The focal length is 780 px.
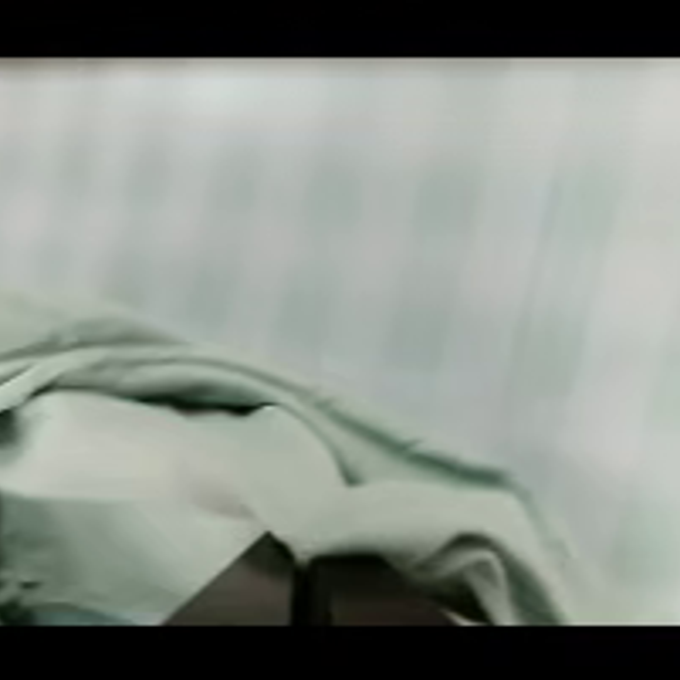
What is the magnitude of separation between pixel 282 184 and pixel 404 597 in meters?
0.405

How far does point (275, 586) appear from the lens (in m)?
0.144

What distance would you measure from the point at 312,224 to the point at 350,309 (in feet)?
0.203

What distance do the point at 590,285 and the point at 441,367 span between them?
0.300 feet

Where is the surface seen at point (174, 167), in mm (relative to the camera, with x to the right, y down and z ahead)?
(-118, -123, 554)

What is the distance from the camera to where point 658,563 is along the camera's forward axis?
383 mm

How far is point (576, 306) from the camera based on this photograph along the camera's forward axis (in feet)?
1.398

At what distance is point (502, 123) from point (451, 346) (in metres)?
0.129

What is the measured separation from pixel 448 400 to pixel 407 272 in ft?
0.268

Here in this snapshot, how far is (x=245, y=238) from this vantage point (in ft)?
1.715

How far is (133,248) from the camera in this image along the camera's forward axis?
559mm

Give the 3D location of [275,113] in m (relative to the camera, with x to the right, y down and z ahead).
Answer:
(-0.043, -0.149, 0.520)

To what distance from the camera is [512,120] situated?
44.8cm

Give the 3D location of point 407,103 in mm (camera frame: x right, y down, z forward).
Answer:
(40, -142, 477)

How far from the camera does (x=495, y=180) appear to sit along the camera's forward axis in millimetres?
451

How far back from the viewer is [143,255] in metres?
0.555

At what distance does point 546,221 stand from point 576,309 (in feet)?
0.170

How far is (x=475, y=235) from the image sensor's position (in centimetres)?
45.4
